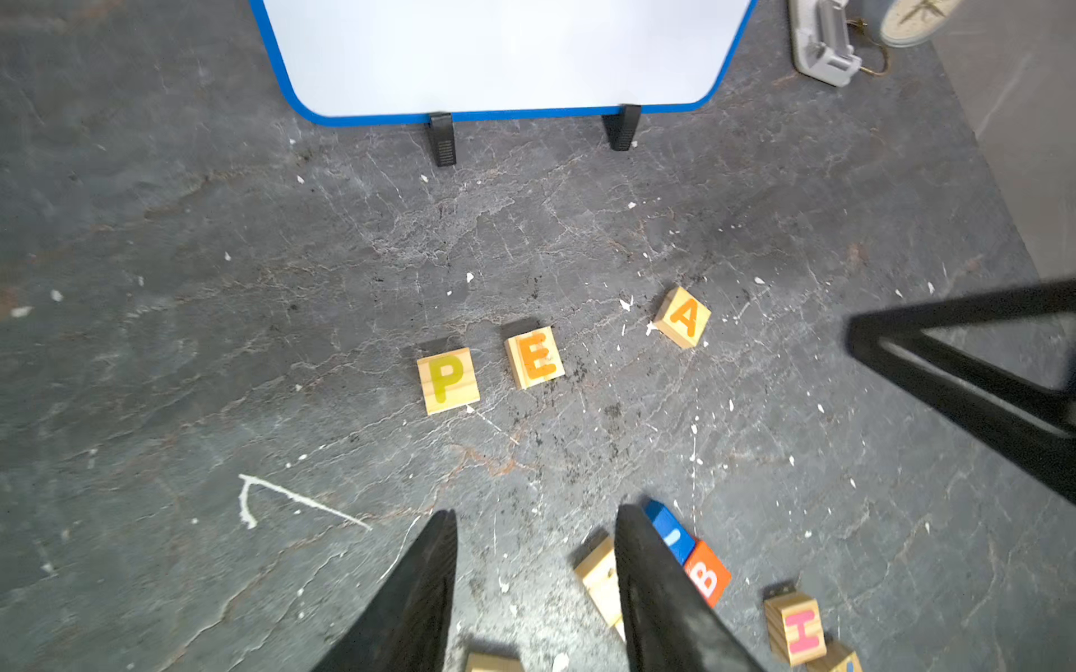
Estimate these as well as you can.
Measure the width of the wooden block at (532, 348) from the image.
Answer:
1.2 in.
For this image, determine the depth of the yellow letter at (450, 360).
Answer:
8.4 in.
